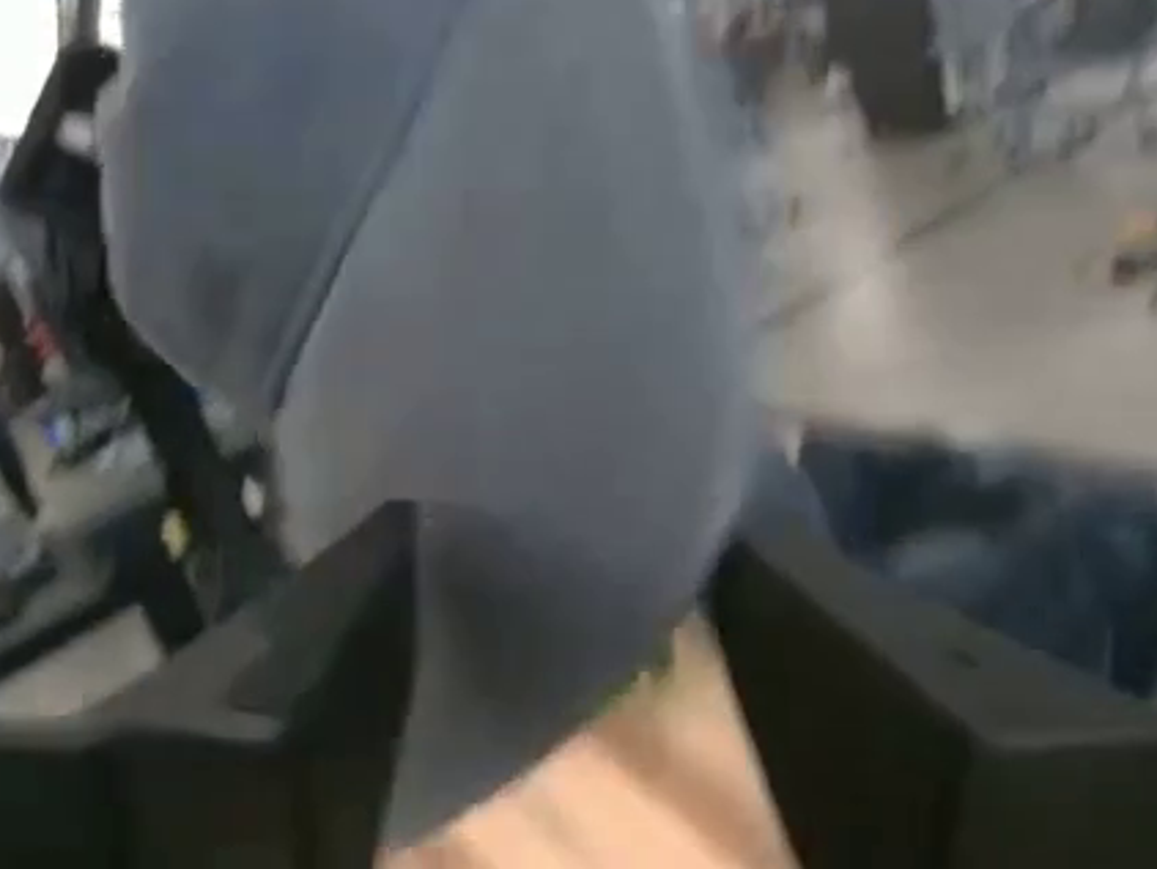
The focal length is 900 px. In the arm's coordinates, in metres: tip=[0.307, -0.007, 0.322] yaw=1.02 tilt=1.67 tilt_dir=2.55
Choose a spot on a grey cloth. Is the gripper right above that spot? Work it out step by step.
Grey cloth: at (478, 352)
Where the gripper would land: (573, 534)
Offset right in the image ≈ -0.003 m
Offset up in the image ≈ 0.001 m
Image right, in the arm's axes = (cos(yaw), sin(yaw)) = (cos(1.02), sin(1.02)) = (0.523, 0.852)
Image up, in the arm's axes = (-sin(yaw), cos(yaw)) = (-0.852, 0.523)
Move = offset right × image right + offset up × image up = -0.003 × (0.523, 0.852) + 0.001 × (-0.852, 0.523) = (-0.002, -0.002) m
Goal = tip + move = (0.307, -0.007) + (-0.002, -0.002) = (0.305, -0.009) m
Length of the move = √((-0.002)² + (-0.002)²) = 0.003 m
Lined up (within 0.02 m)? 0.003 < 0.02, so yes
